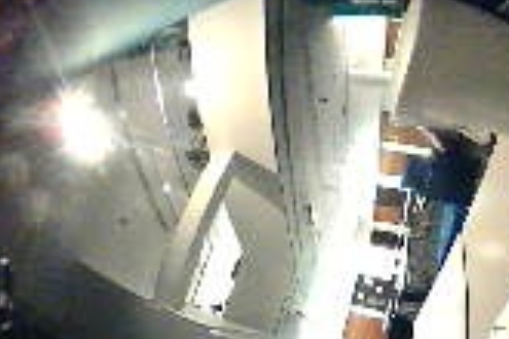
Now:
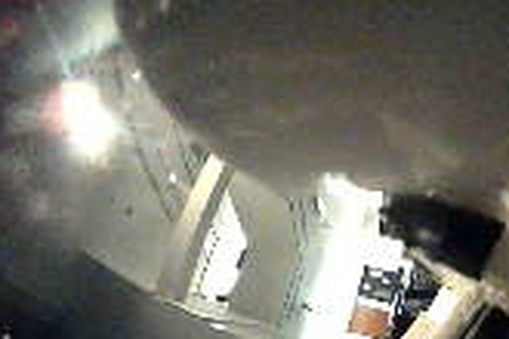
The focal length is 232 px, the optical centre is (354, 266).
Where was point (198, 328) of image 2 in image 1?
[196, 334]
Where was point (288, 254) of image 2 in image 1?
[283, 263]
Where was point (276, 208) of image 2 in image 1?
[271, 217]
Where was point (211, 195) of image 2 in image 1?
[207, 204]
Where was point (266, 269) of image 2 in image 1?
[261, 278]
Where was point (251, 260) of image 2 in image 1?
[245, 270]
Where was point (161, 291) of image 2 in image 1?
[159, 299]
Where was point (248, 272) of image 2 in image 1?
[243, 282]
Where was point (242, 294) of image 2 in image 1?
[237, 303]
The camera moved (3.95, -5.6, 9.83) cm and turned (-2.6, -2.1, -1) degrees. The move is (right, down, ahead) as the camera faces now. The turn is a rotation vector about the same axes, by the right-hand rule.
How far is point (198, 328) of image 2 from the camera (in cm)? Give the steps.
Same point in image 1: (196, 334)
Lens distortion: too large to triangulate
Estimated depth ≈ 221.6 cm
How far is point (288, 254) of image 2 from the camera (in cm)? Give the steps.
Same point in image 1: (283, 263)
Lens distortion: small
Corrected for the turn = (283, 263) rotated by (2.6, 2.1, 1) degrees = (292, 251)
Parallax in x = 292 - 288 = 4 px, too small to triangulate
Estimated depth ≈ 398.1 cm
